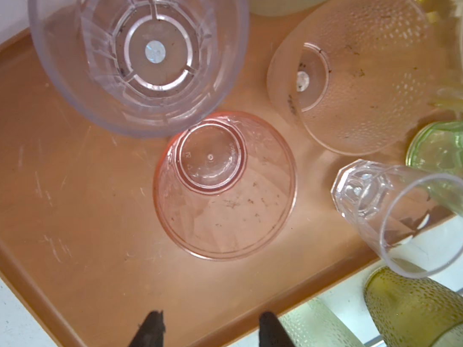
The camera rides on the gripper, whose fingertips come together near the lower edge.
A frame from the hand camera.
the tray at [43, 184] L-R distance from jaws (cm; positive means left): 12
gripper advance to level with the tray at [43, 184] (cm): 12
